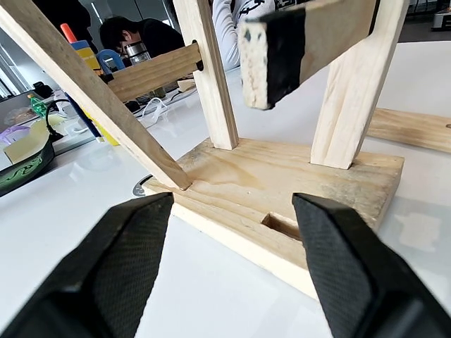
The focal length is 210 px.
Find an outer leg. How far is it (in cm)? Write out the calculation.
Position in the image: (357, 74)
Endpoints: (330, 72), (381, 88)
Span in pixels = sqrt((381 - 330)**2 + (88 - 72)**2) = 53 px
Physical span ~ 3.4 cm
Depth = focal length * physical span / span in pixels = 210 * 3.4 / 53 = 13.5 cm
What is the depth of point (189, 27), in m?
0.21
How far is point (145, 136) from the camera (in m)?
0.18
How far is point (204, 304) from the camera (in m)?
0.15
